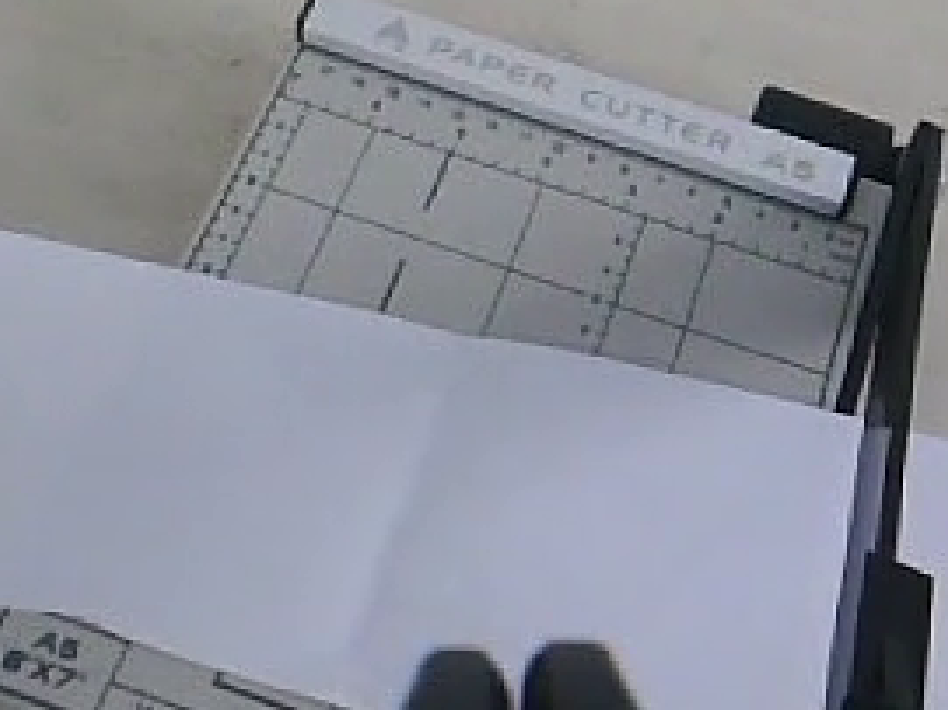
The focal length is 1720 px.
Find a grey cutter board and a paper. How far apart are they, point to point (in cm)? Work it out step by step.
Grey cutter board: pixel (390, 190), depth ≈ 48.1 cm
Paper: pixel (288, 487), depth ≈ 43.2 cm
Difference across the image ≈ 8.0 cm
Depth difference = 48.1 − 43.2 = 4.9 cm
Straight-line distance = √(difference across the image² + depth difference²) = √(8.0² + 4.9²) = 9.4 cm
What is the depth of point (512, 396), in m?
0.451
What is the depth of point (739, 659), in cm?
42.1
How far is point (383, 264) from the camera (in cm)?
46.9
